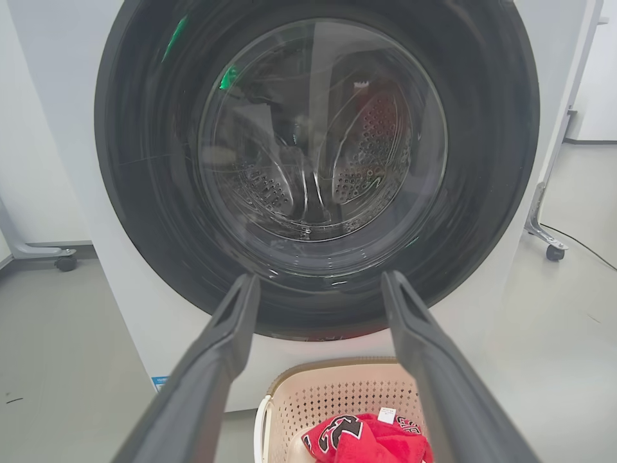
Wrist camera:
Query: Where along the depth axis is the clothes at (366, 440), counting from the camera?
Result: Close to 41.3 centimetres.
Query: What depth would a depth sensor at the camera report for the basket at (321, 391)?
Result: Maybe 50.1 centimetres.
Query: depth from camera for the point at (476, 45)
Result: It's roughly 30.5 centimetres from the lens.
Query: depth from camera for the point at (120, 241)
Result: Somewhere near 39.4 centimetres.
Query: How much farther from the camera is the point at (119, 391) than the point at (252, 32)?
Result: Roughly 18.8 centimetres.
Query: What distance separates the point at (32, 422) from the camera?
Result: It's roughly 44.2 centimetres from the lens.
